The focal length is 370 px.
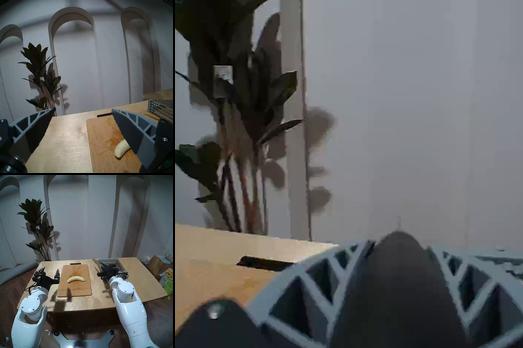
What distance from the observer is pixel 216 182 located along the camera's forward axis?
1520 mm

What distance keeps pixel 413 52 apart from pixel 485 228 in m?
0.806

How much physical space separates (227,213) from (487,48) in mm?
1323

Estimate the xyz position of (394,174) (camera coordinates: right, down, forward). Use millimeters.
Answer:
(207, 9, 1696)

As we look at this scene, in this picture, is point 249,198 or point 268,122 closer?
point 268,122

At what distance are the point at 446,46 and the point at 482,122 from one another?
0.387 m

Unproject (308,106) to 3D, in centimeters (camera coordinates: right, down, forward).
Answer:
(-20.3, -31.9, 174.6)

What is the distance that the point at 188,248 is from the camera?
0.572 metres

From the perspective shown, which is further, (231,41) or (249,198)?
(249,198)

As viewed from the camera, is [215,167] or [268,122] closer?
[215,167]

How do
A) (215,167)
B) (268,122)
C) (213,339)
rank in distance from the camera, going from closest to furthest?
(213,339) → (215,167) → (268,122)

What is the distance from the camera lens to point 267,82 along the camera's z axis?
5.037ft

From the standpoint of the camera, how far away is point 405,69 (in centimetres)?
154.9

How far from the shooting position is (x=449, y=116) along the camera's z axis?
1.539 meters

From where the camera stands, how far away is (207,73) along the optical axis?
4.584 feet

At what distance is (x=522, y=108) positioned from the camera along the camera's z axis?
1266mm

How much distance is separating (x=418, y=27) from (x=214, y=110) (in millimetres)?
1001

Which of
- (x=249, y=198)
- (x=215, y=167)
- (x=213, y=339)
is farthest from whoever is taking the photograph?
(x=249, y=198)

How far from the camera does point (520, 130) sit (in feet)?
4.227

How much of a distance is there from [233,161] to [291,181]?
267 mm

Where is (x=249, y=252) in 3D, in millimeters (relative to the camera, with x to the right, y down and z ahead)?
(-148, 117, 554)

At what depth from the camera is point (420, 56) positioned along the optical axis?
151.3 cm

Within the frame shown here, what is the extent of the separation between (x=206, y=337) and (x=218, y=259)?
491mm
